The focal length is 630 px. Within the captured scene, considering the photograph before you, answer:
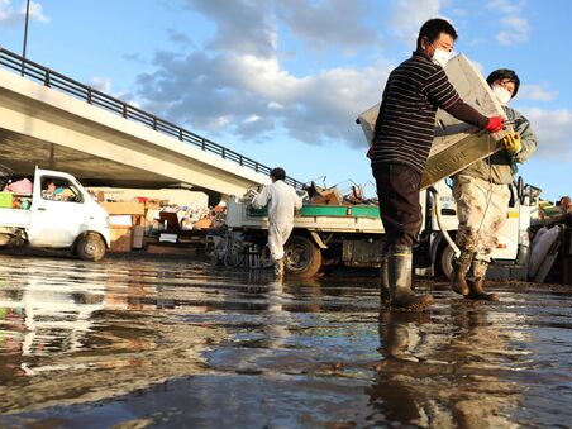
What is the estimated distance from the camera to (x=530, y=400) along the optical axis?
1.77 m

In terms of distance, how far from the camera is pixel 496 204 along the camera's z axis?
596cm

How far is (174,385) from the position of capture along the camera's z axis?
1818 mm

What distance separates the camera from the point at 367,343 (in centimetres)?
271

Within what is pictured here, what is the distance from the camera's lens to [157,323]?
330 centimetres

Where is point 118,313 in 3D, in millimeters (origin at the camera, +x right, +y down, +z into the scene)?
(-981, 578, 3711)

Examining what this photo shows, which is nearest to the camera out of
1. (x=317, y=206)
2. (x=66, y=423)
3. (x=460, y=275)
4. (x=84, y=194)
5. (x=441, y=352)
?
(x=66, y=423)

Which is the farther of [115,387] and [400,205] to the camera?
[400,205]

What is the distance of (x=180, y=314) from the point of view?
12.5 ft

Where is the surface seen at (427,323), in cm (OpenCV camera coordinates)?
(81, 63, 358)

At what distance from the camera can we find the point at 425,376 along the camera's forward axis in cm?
203

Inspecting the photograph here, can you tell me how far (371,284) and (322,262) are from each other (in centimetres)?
235

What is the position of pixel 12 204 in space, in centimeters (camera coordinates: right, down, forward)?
(-694, -26, 1617)

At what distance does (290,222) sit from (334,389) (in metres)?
9.63

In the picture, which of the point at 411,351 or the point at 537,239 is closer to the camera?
the point at 411,351

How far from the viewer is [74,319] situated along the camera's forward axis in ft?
10.8

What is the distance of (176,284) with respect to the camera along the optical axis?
7469mm

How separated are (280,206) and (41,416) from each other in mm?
9896

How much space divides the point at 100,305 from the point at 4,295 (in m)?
0.86

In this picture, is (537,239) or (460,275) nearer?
(460,275)

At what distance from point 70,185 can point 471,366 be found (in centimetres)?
1574

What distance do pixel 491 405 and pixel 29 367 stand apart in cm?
140

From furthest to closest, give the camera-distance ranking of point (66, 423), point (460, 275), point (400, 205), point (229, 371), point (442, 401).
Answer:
1. point (460, 275)
2. point (400, 205)
3. point (229, 371)
4. point (442, 401)
5. point (66, 423)
